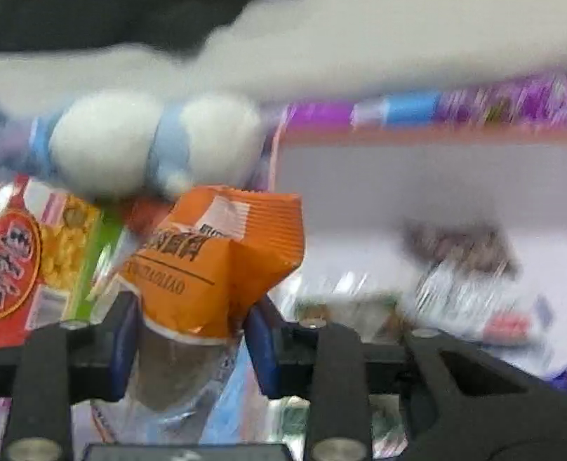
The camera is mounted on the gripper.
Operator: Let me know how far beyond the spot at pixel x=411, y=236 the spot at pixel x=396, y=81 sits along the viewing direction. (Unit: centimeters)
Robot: 15.4 cm.
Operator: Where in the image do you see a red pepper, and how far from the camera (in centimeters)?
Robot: Not in the image.
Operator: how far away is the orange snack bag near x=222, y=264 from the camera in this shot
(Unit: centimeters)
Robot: 12.6 cm.
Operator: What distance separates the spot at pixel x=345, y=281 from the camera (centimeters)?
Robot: 45.6 cm.
